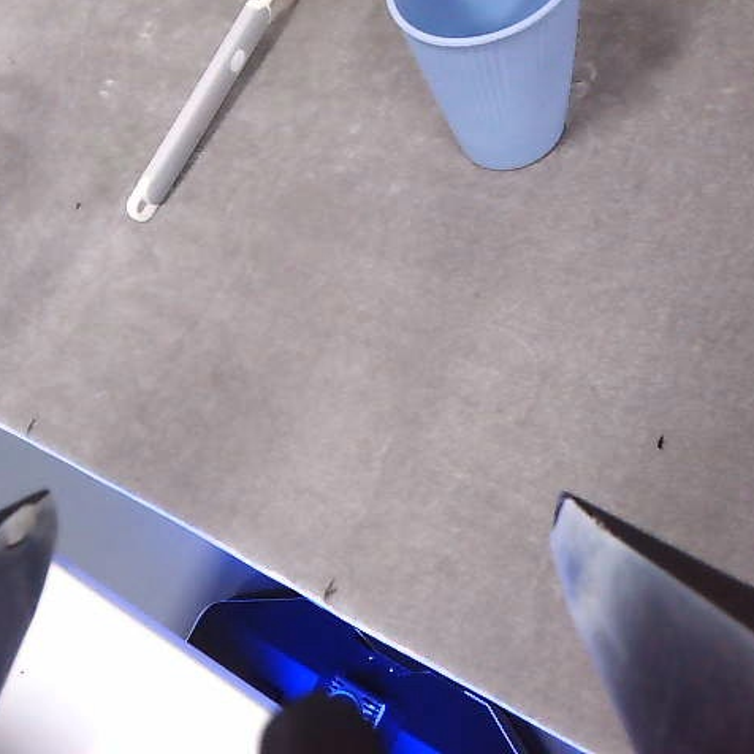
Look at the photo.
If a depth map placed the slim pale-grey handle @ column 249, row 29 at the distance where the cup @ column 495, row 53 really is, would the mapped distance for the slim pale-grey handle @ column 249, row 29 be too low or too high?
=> too low
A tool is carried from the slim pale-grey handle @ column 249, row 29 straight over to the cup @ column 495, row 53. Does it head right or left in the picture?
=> right
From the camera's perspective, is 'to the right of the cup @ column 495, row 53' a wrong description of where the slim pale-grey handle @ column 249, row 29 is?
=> yes
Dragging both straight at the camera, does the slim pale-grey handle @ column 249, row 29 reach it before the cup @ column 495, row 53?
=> no
